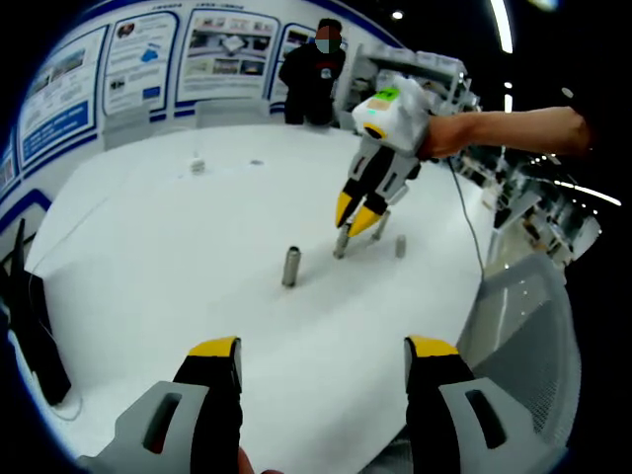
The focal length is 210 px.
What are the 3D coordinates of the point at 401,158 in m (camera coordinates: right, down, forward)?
(0.096, -0.098, 0.220)

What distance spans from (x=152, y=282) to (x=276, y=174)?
38.2 centimetres

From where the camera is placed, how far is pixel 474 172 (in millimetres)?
4203

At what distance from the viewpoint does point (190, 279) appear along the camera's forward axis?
22.0 centimetres

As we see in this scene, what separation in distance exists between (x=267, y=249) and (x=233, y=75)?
7.098ft

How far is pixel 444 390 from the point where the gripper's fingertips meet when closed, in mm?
77

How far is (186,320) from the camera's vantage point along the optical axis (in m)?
0.181

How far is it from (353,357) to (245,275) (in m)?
0.160

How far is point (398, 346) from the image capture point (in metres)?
0.213

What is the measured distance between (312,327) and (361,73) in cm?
332.3

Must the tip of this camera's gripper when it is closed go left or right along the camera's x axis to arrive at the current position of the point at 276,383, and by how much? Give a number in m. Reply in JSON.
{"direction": "left", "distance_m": 0.043}

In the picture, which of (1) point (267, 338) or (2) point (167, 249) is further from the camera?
(2) point (167, 249)

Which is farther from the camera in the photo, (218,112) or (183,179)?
(218,112)

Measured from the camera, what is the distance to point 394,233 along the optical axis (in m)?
0.400

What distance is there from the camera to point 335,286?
0.267 meters

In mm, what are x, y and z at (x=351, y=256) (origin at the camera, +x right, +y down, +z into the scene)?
(49, 22, 319)

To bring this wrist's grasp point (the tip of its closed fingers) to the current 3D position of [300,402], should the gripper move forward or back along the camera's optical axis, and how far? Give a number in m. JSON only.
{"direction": "forward", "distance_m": 0.034}

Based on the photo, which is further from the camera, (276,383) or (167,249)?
(167,249)

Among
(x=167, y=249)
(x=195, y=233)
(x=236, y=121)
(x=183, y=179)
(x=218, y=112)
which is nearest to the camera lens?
(x=167, y=249)

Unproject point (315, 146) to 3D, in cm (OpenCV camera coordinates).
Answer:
(-1.6, -38.4, 78.8)

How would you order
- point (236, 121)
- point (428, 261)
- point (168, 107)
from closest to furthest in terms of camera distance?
point (428, 261) → point (236, 121) → point (168, 107)

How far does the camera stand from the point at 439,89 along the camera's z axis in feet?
7.881

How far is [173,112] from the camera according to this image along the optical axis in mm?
1320

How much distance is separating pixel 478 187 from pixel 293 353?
1.780 meters

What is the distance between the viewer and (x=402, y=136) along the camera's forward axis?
181 millimetres

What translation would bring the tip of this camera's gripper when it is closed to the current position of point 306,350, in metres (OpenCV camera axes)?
(-0.016, 0.052, 0.077)

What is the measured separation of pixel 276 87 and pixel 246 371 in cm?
251.7
